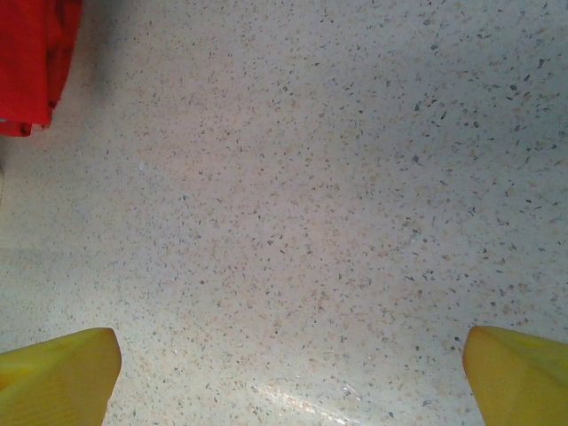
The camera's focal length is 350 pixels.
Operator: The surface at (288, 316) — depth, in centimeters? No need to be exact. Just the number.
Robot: 23
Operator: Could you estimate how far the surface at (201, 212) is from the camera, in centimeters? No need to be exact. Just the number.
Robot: 28
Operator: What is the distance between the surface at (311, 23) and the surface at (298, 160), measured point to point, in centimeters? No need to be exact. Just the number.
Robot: 10
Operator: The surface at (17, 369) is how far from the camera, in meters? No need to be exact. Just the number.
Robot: 0.07
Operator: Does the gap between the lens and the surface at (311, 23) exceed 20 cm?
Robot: Yep.
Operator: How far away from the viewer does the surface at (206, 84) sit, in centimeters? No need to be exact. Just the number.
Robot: 30
